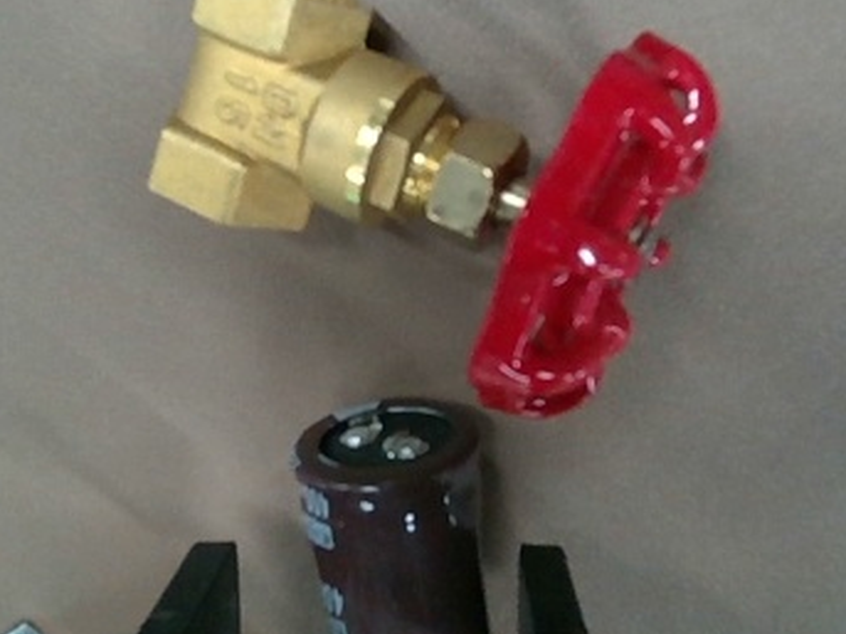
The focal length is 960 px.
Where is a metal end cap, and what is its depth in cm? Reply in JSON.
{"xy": [390, 437], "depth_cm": 15.1}
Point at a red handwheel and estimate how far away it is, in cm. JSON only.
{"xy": [568, 255], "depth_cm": 10.5}
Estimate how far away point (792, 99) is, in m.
0.142
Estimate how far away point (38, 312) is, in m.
0.168
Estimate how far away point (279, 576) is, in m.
0.178
